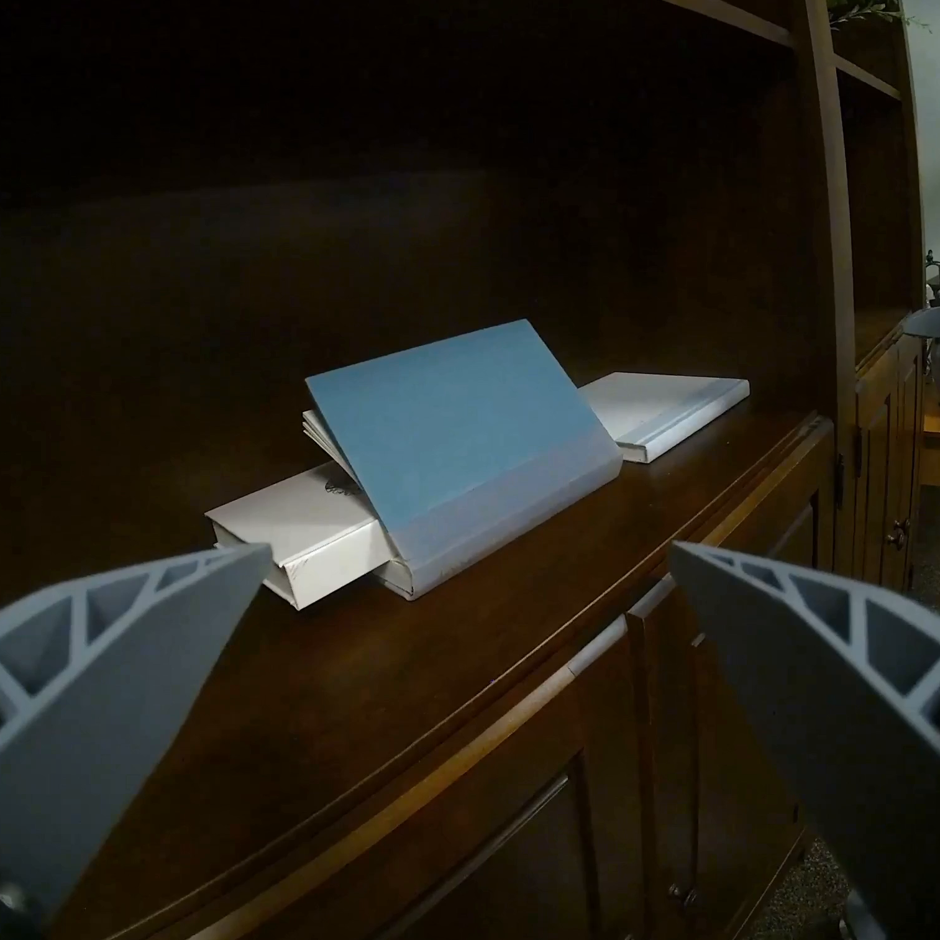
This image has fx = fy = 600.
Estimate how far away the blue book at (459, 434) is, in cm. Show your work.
Physical span ≈ 17.3 cm
Opposite edges: (414, 348), (513, 537)
Apparent span = √((513 - 414)² + (537 - 348)²) = 213 px
Distance = focal length · physical span / apparent span = 600 · 17.3 / 213 = 48.7 cm
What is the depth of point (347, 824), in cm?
25.1
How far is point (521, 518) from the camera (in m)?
0.468
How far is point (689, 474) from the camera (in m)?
0.537
